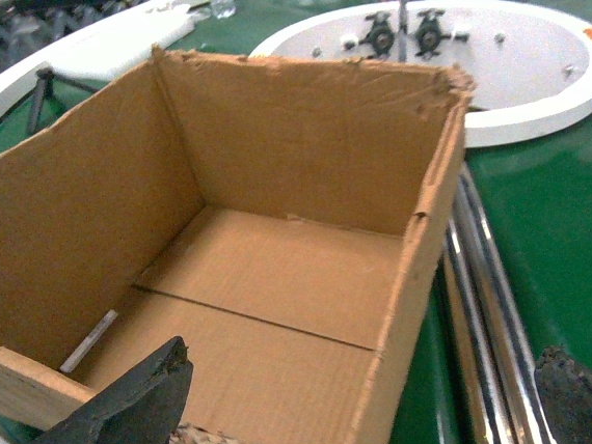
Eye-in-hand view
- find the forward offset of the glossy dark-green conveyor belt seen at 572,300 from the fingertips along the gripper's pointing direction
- about 10.1 in
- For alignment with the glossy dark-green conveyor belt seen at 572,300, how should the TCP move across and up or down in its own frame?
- 9.0 in right and 6.6 in down
